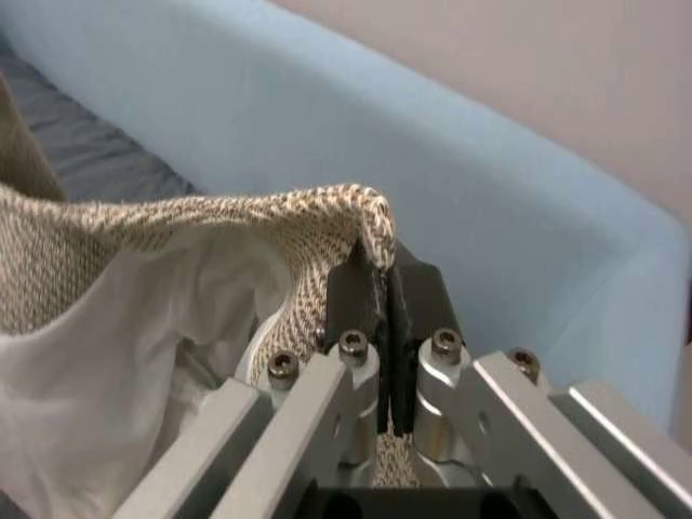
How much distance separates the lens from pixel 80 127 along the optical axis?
987 mm

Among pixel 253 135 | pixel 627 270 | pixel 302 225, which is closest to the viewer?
pixel 302 225

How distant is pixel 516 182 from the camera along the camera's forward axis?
562 mm

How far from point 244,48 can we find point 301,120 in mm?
160

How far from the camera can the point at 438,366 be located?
0.09 meters

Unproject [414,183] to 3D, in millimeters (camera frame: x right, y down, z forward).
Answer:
(132, -106, 640)

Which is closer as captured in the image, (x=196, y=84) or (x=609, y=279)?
(x=609, y=279)

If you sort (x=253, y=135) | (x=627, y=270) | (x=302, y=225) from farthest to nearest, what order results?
1. (x=253, y=135)
2. (x=627, y=270)
3. (x=302, y=225)

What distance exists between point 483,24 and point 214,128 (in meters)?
0.60

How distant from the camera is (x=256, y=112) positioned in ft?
2.48

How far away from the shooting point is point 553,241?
0.56 m

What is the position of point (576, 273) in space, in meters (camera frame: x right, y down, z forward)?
(0.375, 0.015, 0.557)

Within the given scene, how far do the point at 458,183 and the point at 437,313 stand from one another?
54.1 centimetres

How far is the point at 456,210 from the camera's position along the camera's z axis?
0.62m

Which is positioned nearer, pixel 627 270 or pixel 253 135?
pixel 627 270

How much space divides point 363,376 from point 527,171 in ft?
1.89

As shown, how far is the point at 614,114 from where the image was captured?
569 mm

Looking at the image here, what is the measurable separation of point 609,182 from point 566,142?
0.315 feet

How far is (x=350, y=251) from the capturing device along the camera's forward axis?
0.13 m

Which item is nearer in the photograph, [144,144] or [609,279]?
[609,279]

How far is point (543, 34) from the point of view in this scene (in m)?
0.57

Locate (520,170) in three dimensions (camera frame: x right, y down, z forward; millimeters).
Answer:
(289, -110, 566)

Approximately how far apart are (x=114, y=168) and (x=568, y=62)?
1.03 meters
